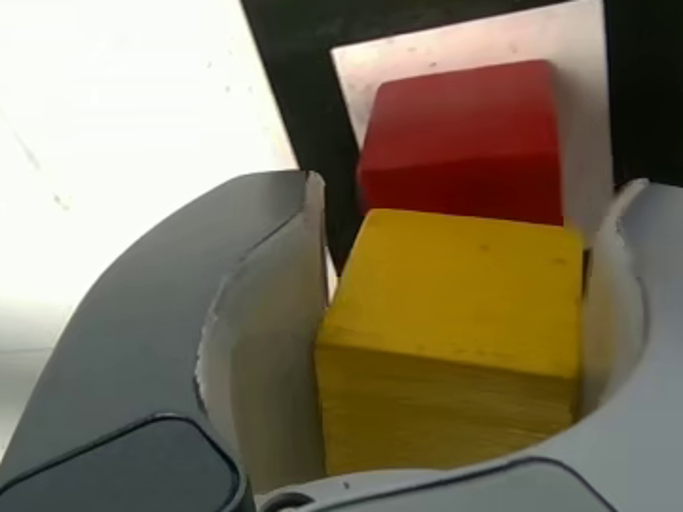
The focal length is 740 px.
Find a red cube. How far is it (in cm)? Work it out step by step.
Position in the image: (461, 143)
Endpoints: (363, 151), (558, 142)
Span in pixels = √((558 - 363)² + (151 - 142)²) = 195 px
True span ≈ 3.9 cm
Distance from the camera = focal length × true span / span in pixels = 740 × 3.9 / 195 = 14.8 cm
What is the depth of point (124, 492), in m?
0.07
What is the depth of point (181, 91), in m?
0.19
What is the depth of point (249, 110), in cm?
19.3
